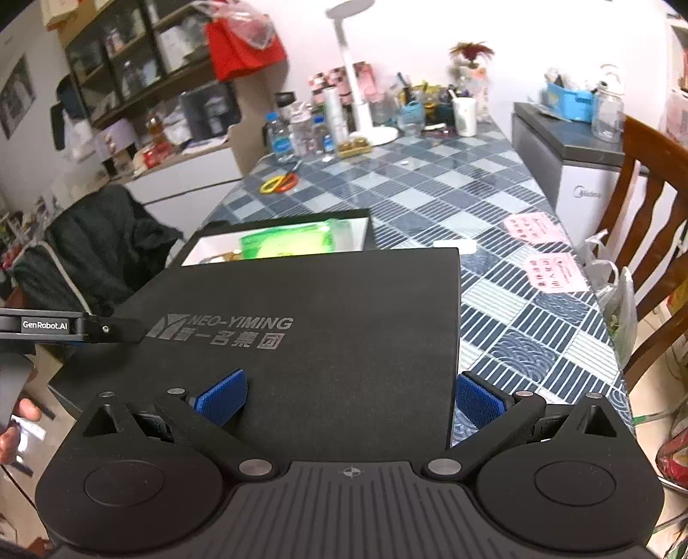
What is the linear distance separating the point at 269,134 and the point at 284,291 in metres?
0.964

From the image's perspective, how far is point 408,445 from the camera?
108 mm

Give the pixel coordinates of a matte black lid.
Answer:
(301,327)

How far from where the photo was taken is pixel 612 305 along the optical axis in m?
0.495

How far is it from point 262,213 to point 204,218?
0.703m

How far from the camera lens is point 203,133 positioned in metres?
1.104

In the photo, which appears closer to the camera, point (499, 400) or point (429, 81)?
point (499, 400)

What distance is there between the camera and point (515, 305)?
0.421m

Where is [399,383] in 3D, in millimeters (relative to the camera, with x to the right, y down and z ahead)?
(20, 36, 130)

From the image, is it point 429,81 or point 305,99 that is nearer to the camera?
point 429,81

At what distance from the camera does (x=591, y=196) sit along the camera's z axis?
2.379 feet

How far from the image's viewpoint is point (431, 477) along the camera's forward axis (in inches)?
2.11

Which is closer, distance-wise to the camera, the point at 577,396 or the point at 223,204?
the point at 577,396

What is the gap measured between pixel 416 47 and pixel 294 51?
505mm

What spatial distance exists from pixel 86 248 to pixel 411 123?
1.047 meters

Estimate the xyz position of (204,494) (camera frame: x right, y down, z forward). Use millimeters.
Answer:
(-25, 34, 44)

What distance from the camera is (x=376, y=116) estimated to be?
1089 millimetres

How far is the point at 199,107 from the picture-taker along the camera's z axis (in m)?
1.023
